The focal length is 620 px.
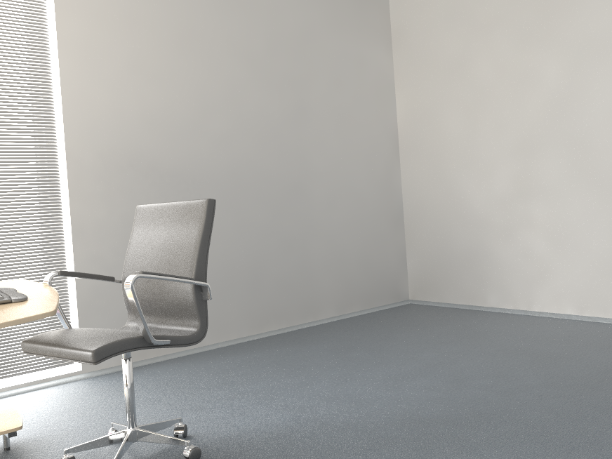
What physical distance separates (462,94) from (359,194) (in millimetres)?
1231

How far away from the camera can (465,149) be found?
5284mm

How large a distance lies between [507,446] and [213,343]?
8.48 ft

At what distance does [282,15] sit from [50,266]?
2650mm

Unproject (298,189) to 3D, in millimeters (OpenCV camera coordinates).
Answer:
(-60, -331, 5087)

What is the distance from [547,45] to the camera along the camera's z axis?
464 cm

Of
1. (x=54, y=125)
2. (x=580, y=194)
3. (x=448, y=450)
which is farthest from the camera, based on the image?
(x=580, y=194)

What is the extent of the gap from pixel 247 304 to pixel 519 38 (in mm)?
2960

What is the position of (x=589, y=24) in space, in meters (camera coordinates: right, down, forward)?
(2.03, -1.46, 4.38)

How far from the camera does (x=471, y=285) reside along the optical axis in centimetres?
535

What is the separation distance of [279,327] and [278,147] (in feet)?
4.68

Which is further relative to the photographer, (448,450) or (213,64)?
(213,64)

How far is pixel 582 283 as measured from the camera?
4.59 metres

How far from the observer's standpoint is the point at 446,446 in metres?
2.47

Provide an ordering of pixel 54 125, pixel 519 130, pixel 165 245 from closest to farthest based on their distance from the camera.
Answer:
1. pixel 165 245
2. pixel 54 125
3. pixel 519 130

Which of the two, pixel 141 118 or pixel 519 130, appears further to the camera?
pixel 519 130

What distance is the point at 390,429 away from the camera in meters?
2.70

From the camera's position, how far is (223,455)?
2.55 metres

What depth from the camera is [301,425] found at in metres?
2.82

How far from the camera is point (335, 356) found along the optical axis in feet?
13.3

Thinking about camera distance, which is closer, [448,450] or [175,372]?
[448,450]

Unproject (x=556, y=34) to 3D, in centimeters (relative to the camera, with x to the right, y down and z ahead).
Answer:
(186, -145, 458)

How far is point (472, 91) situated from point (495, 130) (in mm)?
404
